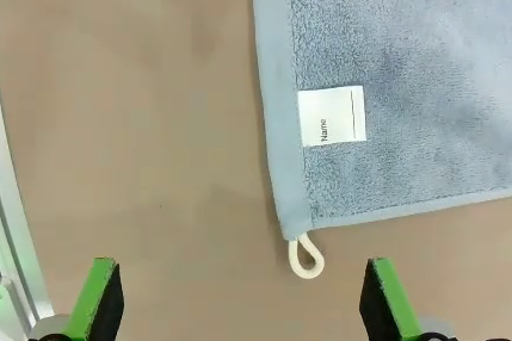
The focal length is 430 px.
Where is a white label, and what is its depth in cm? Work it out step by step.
Position in the image: (331, 112)
Opposite edges: (299, 119), (365, 112)
Apparent span = √((365 - 299)² + (119 - 112)²) = 66 px
Actual span ≈ 3.6 cm
Depth = focal length · actual span / apparent span = 430 · 3.6 / 66 = 23.5 cm
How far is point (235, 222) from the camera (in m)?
0.246
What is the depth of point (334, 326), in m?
0.277
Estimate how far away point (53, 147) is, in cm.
22.6
